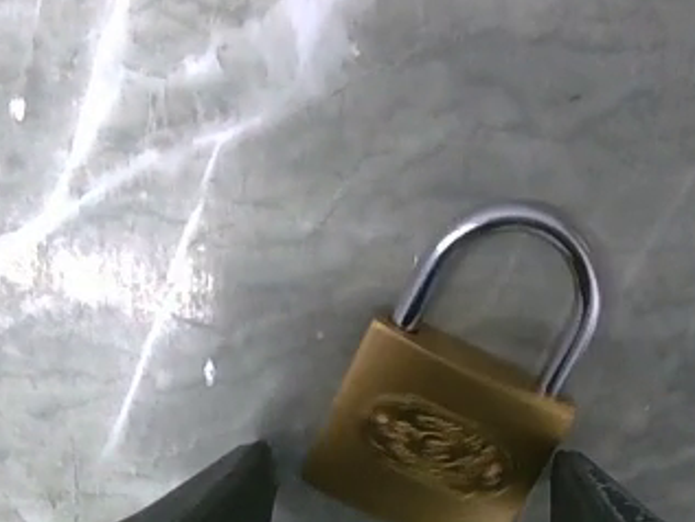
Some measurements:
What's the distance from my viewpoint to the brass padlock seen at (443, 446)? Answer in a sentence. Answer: It's about 14 centimetres away.
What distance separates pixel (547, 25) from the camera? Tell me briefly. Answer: 13 centimetres or so.
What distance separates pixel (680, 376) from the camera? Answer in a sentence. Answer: The depth is 14 centimetres.
